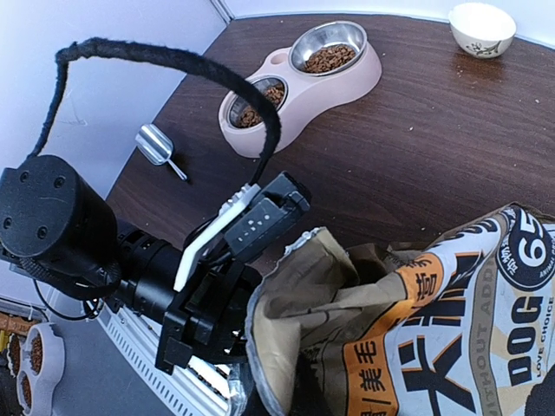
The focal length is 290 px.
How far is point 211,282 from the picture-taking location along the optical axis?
6.98 inches

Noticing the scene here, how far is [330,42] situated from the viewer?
0.467m

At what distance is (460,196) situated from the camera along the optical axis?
12.79 inches

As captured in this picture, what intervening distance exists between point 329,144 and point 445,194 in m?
0.186

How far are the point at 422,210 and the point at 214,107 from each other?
45.5 cm

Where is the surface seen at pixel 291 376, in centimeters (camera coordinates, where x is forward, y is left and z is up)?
(7.4, -0.3, -4.8)

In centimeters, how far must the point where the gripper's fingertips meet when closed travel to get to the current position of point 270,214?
7.8

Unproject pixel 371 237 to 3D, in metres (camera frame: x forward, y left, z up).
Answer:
(0.354, -0.112, -0.040)

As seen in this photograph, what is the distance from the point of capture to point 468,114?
35.7 cm

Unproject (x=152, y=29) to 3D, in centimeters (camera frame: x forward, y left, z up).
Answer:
(61.9, 33.5, 45.7)

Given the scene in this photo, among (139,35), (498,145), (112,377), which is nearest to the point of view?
(498,145)

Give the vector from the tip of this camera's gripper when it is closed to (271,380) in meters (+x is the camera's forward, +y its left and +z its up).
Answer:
(-0.021, 0.004, 0.007)

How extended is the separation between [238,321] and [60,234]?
11.6 centimetres

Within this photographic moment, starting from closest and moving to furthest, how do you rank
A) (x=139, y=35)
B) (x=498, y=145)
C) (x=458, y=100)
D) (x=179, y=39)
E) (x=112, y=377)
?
(x=498, y=145), (x=458, y=100), (x=112, y=377), (x=139, y=35), (x=179, y=39)

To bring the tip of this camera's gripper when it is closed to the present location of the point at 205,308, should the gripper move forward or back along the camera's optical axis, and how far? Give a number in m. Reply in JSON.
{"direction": "forward", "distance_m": 0.066}

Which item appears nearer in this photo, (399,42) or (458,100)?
(458,100)

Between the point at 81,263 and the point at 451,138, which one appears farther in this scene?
the point at 451,138

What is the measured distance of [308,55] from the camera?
483 millimetres

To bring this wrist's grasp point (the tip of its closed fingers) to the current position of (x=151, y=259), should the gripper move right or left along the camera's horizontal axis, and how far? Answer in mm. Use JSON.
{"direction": "left", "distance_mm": 90}

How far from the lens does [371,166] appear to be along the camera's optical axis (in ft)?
1.285

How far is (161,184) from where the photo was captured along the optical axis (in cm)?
55.8

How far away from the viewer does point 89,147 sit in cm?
59.6

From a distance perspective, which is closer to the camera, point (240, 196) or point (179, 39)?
point (240, 196)

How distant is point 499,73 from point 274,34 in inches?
19.58

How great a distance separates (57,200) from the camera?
0.119 m

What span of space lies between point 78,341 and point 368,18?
0.941m

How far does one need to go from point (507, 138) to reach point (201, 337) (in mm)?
434
